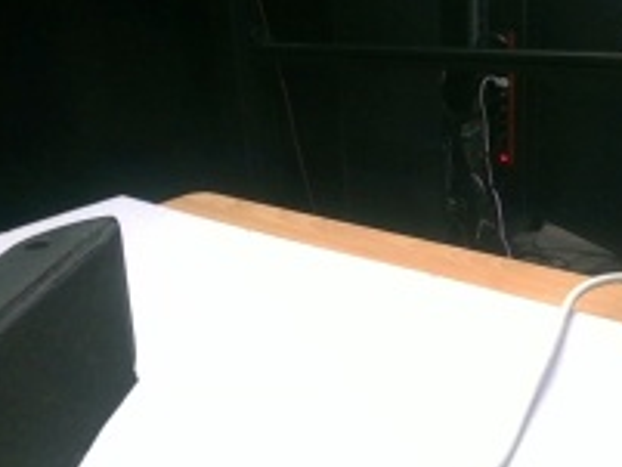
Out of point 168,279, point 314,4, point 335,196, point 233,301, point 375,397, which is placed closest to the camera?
point 375,397

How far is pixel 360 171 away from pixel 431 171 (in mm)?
201

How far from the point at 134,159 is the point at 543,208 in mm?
1570

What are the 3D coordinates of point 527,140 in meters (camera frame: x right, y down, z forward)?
(0.767, -0.328, 2.305)

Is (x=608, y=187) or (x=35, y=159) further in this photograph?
(x=608, y=187)

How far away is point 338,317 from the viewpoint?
46.0 cm

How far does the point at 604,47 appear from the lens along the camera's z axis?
1.922m

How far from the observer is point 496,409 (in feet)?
1.150

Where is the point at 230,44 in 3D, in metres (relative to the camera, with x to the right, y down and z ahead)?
(-0.167, -0.400, 1.426)

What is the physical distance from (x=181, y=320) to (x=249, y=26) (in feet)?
4.016

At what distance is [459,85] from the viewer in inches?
80.65

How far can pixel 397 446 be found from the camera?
33.0cm

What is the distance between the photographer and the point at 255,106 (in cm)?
164.4

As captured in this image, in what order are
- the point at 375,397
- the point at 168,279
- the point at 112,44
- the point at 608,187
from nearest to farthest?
1. the point at 375,397
2. the point at 168,279
3. the point at 112,44
4. the point at 608,187

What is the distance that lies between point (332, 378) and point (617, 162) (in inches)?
72.37

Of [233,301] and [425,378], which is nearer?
[425,378]

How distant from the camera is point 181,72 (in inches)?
50.31

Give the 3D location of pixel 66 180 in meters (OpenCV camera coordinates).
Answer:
(-0.385, -0.085, 1.108)

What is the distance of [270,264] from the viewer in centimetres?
56.0

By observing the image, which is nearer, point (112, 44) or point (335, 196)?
point (112, 44)

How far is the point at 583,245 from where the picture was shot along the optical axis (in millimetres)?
2287

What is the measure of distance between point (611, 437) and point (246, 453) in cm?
17.8

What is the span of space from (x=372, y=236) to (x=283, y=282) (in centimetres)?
15.3
